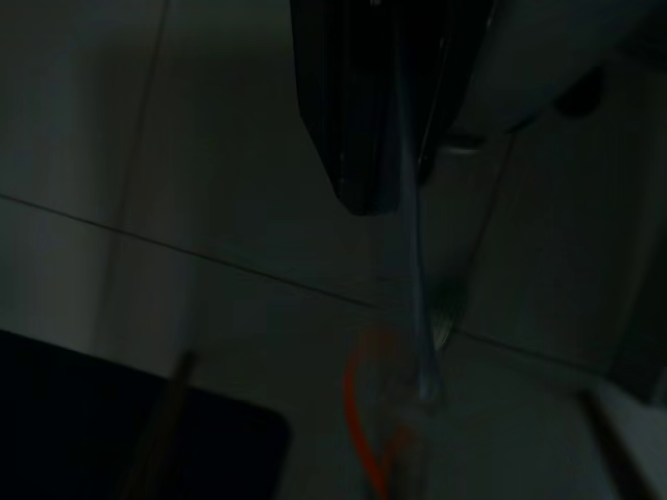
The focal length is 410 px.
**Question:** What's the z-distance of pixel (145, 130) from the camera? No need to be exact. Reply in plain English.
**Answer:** 29 inches or so.

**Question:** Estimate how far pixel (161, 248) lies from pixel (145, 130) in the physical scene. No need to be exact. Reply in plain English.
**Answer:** Around 8 inches, point to point.

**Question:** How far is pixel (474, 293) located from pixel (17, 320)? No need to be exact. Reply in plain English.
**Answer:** 34 inches

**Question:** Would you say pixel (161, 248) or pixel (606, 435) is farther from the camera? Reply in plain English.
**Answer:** Pixel (161, 248) is further.

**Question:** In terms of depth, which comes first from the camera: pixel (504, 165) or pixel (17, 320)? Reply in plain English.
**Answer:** Pixel (504, 165), it seems.

